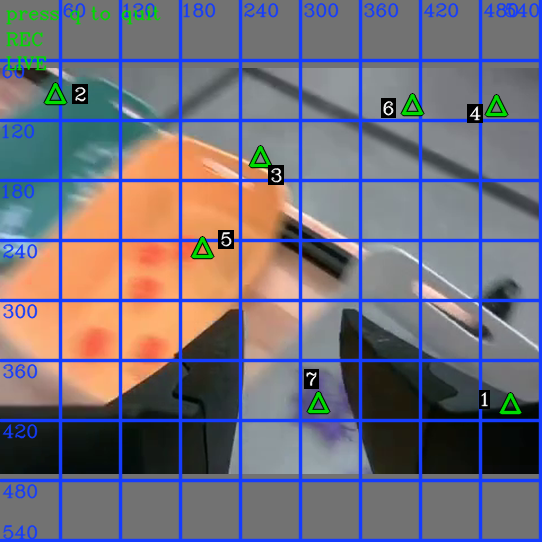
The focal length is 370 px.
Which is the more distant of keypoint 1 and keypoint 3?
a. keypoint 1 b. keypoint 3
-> b
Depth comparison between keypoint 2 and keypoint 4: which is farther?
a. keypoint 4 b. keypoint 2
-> a
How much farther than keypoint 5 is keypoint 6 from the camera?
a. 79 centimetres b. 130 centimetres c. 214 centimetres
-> b
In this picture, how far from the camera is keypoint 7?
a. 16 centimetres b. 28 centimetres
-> b
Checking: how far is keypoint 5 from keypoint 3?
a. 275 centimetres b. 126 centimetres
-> b
